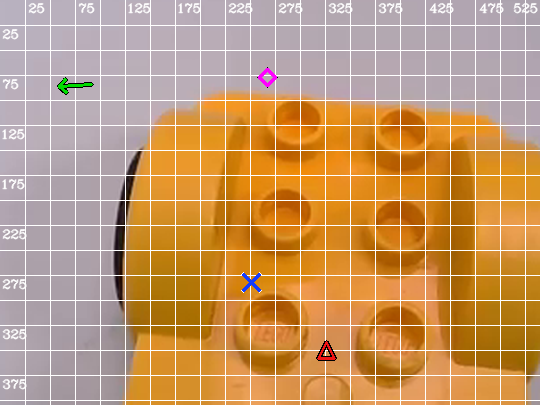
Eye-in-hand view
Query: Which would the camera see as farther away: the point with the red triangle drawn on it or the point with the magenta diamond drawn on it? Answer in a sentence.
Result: The point with the magenta diamond drawn on it lies farther out.
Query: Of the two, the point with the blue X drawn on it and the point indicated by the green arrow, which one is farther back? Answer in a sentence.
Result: The point indicated by the green arrow is further away.
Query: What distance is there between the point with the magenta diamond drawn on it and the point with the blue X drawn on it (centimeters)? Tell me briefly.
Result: About 5.8 centimetres.
